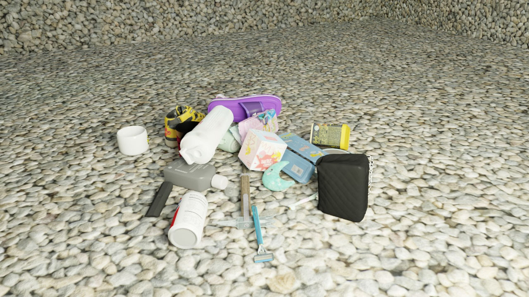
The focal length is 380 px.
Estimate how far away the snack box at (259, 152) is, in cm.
107.3
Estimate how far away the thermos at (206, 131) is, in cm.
108.4
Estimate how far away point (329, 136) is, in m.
1.12
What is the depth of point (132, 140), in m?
1.19
